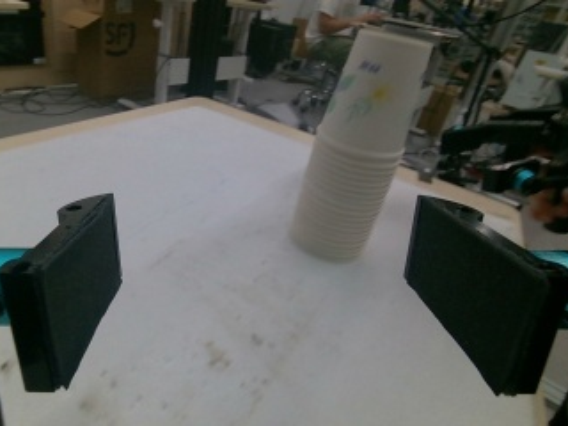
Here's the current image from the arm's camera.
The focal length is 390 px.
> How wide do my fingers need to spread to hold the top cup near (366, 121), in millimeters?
About 58 mm, judging by the image.
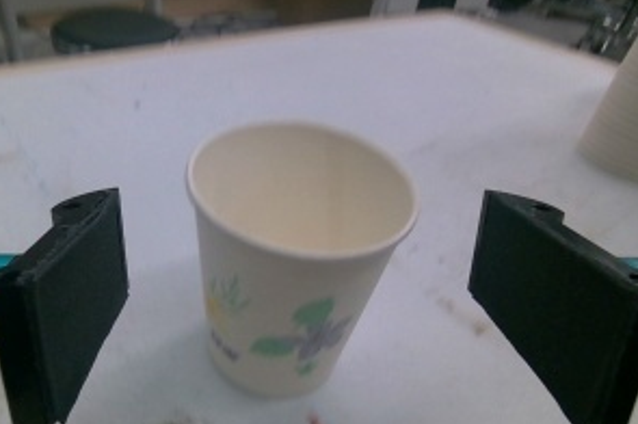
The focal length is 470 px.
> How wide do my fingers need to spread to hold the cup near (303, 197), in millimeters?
About 60 mm, judging by the image.
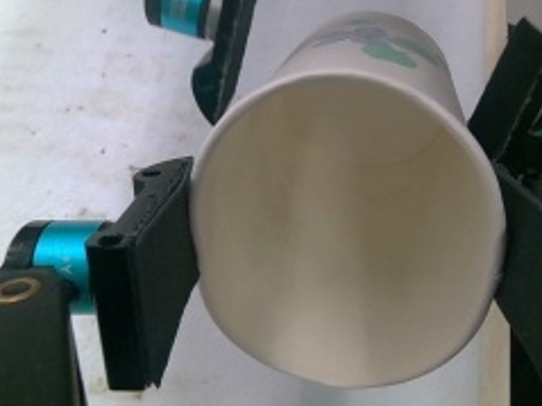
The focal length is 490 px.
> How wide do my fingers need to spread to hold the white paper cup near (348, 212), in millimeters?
About 56 mm, judging by the image.
